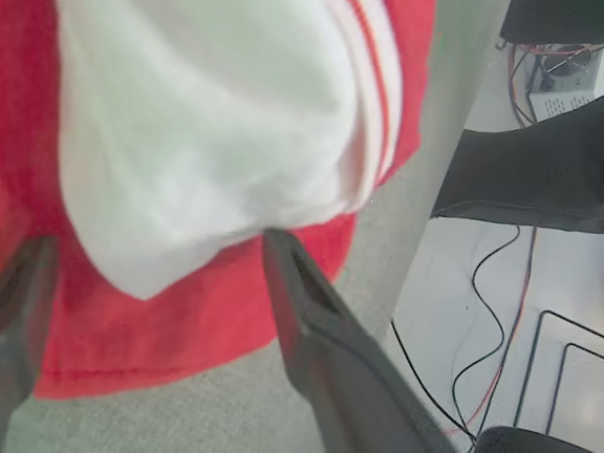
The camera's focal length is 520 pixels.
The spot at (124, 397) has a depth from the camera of 13.4cm.
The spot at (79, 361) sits 10.9cm from the camera.
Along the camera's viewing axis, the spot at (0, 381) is 6.7cm out.
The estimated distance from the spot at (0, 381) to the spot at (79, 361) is 4.2cm.
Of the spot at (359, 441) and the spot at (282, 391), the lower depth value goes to the spot at (359, 441).
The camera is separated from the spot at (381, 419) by 7.3cm.
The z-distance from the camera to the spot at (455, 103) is 30.4cm.
